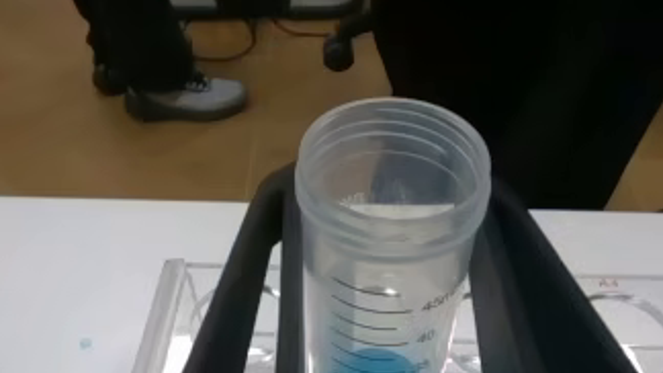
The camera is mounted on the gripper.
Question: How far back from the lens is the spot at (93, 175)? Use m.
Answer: 1.405 metres.

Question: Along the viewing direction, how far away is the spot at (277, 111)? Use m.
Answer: 1.552 metres.

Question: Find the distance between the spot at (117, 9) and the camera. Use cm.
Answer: 128.5 centimetres.

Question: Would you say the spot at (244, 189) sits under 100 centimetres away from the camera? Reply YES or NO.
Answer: NO.

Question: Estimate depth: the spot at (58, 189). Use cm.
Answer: 136.9 centimetres.

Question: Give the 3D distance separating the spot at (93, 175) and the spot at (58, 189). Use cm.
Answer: 7.7 centimetres.

